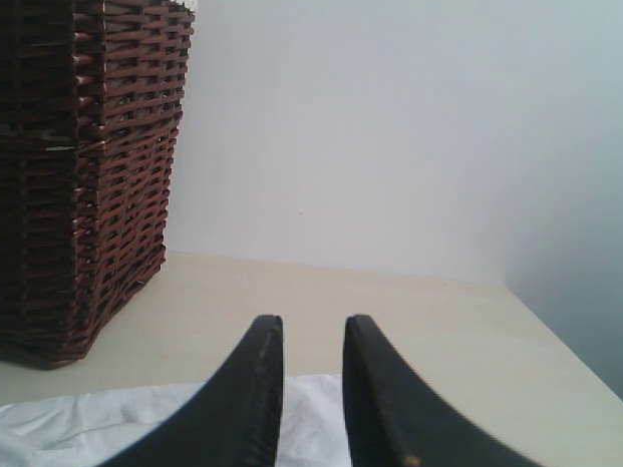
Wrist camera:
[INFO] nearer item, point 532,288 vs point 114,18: Point 114,18.
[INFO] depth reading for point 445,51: 59.6 cm.
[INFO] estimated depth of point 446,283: 73.3 cm.
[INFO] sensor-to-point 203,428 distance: 7.2 cm.
